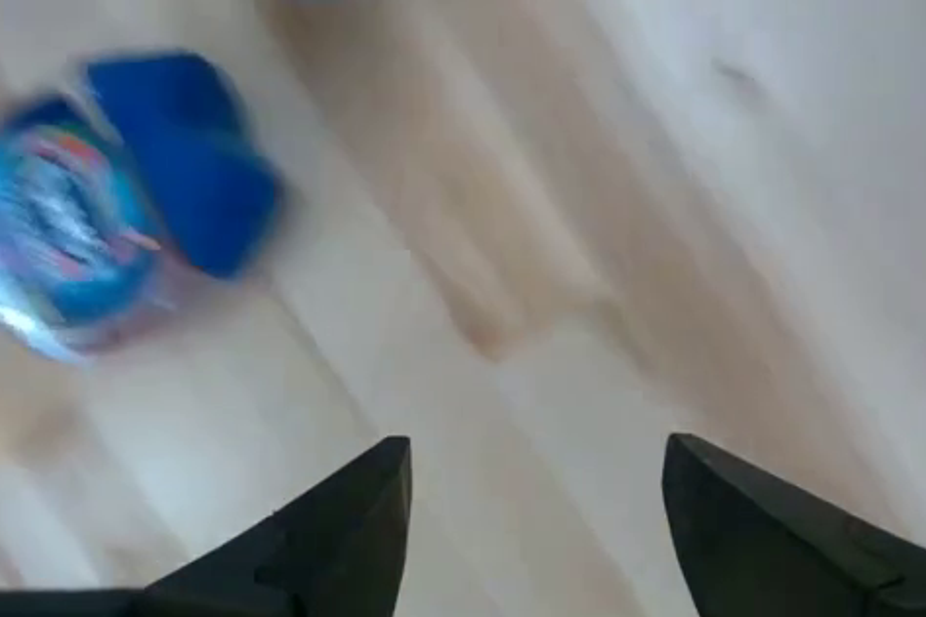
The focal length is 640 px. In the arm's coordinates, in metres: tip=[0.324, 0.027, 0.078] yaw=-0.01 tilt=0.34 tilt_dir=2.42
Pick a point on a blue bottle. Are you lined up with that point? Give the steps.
Blue bottle: at (112, 166)
Where the gripper would land: (593, 378)
Gap right in the image ~ -0.124 m
Gap up in the image ~ 0.060 m
Image right, in the arm's axes = (cos(yaw), sin(yaw)) = (cos(-0.01), sin(-0.01)) = (1.000, -0.010)
Image up, in the arm's axes = (-sin(yaw), cos(yaw)) = (0.010, 1.000)
Move = gap right * image right + gap up * image up = -0.124 * (1.000, -0.010) + 0.060 * (0.010, 1.000) = (-0.123, 0.061) m
Goal = tip + move = (0.324, 0.027) + (-0.123, 0.061) = (0.201, 0.088) m
Length of the move = sqrt((-0.123)**2 + 0.061**2) = 0.137 m
Lined up (within 0.02 m)? 0.137 >= 0.02, so no
